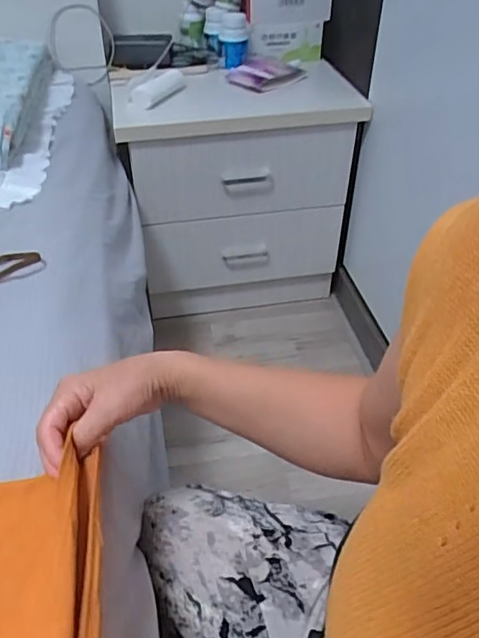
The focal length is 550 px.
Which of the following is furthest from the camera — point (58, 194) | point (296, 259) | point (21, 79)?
point (296, 259)

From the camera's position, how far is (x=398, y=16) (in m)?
0.961

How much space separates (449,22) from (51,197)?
80.7 cm

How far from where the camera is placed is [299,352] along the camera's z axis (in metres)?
1.230

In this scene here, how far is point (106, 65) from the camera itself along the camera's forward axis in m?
1.157

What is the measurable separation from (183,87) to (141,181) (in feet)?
0.713

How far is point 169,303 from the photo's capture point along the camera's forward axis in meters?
1.274

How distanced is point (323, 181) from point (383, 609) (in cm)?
97.7

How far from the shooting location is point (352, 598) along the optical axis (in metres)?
0.281

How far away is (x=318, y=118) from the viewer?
102.1 centimetres

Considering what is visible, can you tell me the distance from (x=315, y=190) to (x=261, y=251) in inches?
7.00

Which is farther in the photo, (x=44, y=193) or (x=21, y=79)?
(x=21, y=79)

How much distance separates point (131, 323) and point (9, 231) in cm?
20.1

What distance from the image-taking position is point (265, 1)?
110.8 centimetres

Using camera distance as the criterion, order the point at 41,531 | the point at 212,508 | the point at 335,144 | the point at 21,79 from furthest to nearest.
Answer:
the point at 335,144, the point at 21,79, the point at 212,508, the point at 41,531

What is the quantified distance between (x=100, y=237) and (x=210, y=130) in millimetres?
370

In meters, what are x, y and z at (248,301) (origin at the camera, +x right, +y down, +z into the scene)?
(0.020, -0.043, 1.318)

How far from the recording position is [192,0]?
110.0cm

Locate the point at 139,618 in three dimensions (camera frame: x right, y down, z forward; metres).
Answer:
(-0.082, 0.246, 0.444)

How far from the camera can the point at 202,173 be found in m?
1.055

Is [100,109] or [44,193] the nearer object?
[44,193]

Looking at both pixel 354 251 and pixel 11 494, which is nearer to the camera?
pixel 11 494

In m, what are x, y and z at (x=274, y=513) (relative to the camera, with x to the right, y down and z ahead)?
(0.036, 0.201, 0.565)
